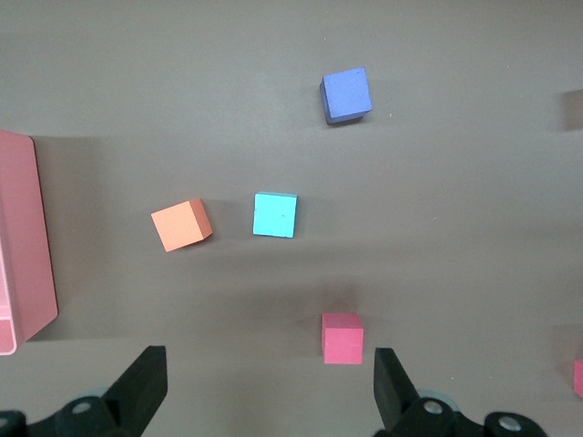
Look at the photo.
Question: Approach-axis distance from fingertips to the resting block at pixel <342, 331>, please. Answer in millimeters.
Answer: approximately 361 millimeters

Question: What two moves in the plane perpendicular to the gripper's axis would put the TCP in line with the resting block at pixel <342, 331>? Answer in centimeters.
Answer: 8.4 centimeters to the right, 13.6 centimeters down

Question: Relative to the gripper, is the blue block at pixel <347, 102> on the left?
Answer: nope

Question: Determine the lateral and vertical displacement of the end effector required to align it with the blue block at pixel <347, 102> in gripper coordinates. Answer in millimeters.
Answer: 83 millimeters to the right, 198 millimeters up

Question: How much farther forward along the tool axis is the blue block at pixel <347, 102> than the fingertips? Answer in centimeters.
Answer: approximately 33.8 centimeters

